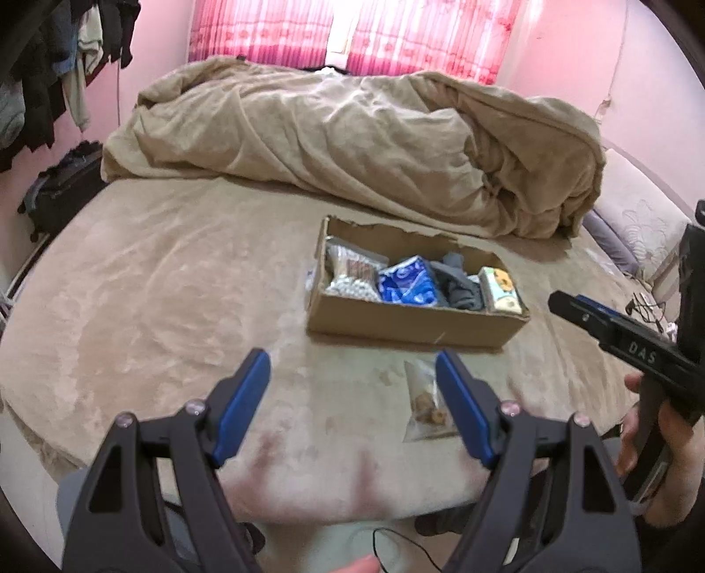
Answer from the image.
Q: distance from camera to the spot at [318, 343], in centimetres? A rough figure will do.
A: The spot at [318, 343] appears at a camera distance of 27 cm.
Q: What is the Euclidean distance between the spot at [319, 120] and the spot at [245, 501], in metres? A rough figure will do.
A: Between the spot at [319, 120] and the spot at [245, 501], the distance is 0.54 m.
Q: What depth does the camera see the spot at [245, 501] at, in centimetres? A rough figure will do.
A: The spot at [245, 501] is at a depth of 16 cm.
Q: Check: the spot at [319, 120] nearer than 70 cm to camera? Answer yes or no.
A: Yes
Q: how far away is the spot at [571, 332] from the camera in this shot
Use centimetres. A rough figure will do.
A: Looking through the camera, the spot at [571, 332] is about 38 cm away.
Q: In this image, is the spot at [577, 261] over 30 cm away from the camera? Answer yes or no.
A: Yes
